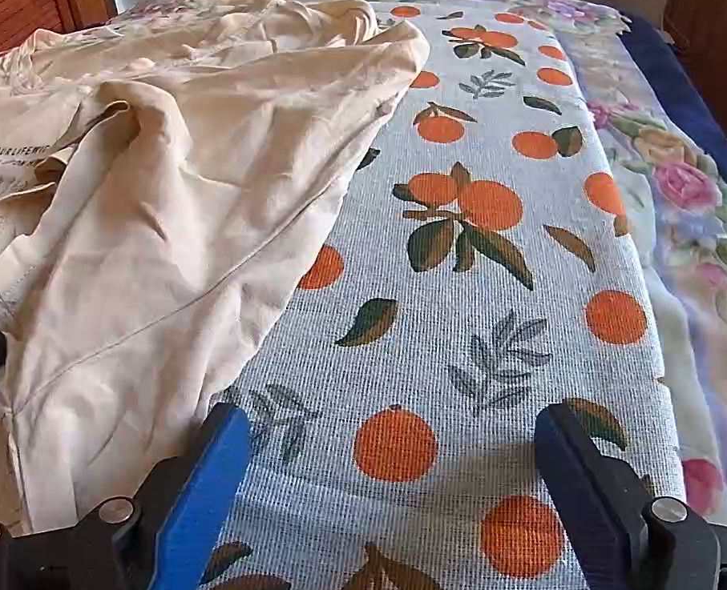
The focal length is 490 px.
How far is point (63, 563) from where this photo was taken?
6.6cm

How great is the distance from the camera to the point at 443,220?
19.7 cm

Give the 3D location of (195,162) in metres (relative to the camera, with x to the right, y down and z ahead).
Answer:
(-0.075, -0.059, 0.212)

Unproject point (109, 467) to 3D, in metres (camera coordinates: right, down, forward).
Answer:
(-0.078, 0.052, 0.133)

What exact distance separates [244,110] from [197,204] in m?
0.069

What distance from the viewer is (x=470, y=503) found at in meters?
0.127

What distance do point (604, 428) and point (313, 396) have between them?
0.089 metres

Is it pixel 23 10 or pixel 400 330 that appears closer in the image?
pixel 400 330

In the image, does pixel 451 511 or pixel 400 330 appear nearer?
pixel 451 511

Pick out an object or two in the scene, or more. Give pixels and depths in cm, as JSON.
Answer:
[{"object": "bare orange-print sheet", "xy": [476, 300], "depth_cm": 17.1}, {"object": "floral blanket", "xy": [692, 196], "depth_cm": 58.5}]

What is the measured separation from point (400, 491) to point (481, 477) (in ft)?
0.075

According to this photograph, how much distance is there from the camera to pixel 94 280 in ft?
0.533

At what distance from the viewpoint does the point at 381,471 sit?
134mm

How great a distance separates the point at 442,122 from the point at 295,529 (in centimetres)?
19.9

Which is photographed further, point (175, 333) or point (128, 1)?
point (128, 1)

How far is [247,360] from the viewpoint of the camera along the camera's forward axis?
16.0 cm

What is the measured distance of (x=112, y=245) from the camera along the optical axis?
17.4 cm

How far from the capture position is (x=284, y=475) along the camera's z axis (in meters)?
0.135
